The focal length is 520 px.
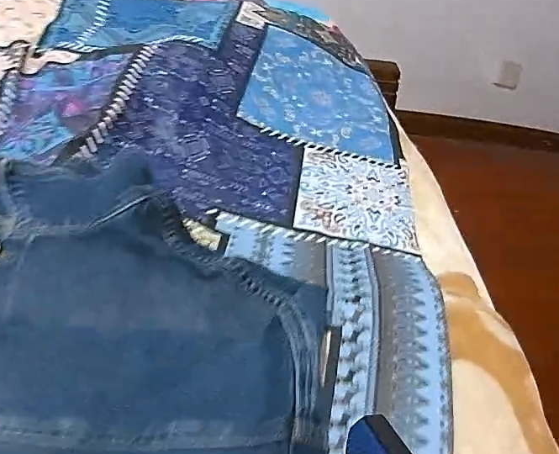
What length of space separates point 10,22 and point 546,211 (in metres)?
1.46

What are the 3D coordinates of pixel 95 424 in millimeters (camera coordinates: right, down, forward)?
(-100, 111, 261)

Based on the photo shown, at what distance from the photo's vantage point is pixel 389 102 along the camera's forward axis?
869mm

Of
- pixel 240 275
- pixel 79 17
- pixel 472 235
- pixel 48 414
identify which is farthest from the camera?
pixel 472 235

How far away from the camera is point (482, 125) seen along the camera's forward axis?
164.8 centimetres

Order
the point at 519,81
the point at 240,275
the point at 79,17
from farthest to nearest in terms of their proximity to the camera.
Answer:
the point at 519,81, the point at 79,17, the point at 240,275

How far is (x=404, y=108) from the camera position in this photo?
1627 mm

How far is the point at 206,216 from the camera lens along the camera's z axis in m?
0.45

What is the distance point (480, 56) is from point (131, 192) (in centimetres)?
146.6

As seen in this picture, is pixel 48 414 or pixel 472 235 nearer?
pixel 48 414

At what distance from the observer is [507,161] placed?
5.282 ft

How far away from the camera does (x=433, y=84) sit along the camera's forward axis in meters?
1.57

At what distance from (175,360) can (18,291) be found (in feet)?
0.36

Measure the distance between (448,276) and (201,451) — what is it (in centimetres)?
25.5

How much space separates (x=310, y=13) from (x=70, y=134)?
467mm

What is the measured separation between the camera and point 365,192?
543mm

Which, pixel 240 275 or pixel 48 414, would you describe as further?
pixel 240 275

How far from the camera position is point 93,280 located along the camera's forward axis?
12.13 inches

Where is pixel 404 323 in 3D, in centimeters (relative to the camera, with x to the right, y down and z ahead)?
(9.2, 6.6, 36.4)

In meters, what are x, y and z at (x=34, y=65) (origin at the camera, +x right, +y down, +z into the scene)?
(-0.299, -0.214, 0.585)

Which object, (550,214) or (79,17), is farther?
(550,214)

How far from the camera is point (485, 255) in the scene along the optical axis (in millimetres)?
1271

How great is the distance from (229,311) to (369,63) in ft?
2.12
